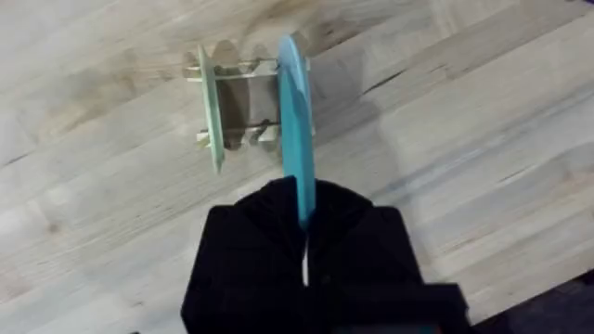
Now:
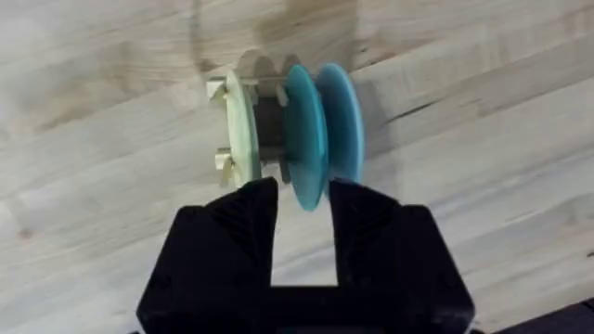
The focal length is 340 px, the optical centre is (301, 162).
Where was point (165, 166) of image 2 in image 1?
[170, 154]
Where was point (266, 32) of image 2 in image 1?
[244, 27]
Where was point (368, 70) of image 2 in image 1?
[337, 49]
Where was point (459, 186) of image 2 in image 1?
[444, 150]
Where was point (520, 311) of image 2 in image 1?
[537, 280]
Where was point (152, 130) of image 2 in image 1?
[156, 122]
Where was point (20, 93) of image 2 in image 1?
[48, 100]
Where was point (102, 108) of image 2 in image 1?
[114, 106]
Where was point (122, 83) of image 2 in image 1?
[128, 83]
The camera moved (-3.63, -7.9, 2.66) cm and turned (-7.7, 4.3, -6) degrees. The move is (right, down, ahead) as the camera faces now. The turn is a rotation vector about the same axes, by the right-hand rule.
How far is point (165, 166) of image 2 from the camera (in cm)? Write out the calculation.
Match in image 1: (170, 154)
Lens distortion: small
Without the rotation = (170, 154) rotated by (7.7, -4.3, 6) degrees = (142, 91)
Parallax in y = 91 - 166 = -75 px
Pixels from centre = 91 - 162 = -71 px
Depth = (focal length * move down - pixels from centre * move ahead) / parallax = (340 * (-7.9) - (-71) * 2.66) / (-75) = (-2686 - (-188.86)) / (-75) = -2497.14 / (-75) = 33.3 cm
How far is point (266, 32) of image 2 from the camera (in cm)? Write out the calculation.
Match in image 1: (244, 27)
Lens distortion: small
Without the rotation = (244, 27) rotated by (7.7, -4.3, 6) degrees = (231, -39)
Parallax in y = -39 - 32 = -71 px
Pixels from centre = -39 - 162 = -201 px
Depth = (focal length * move down - pixels from centre * move ahead) / parallax = (340 * (-7.9) - (-201) * 2.66) / (-71) = (-2686 - (-534.66)) / (-71) = -2151.34 / (-71) = 30.3 cm
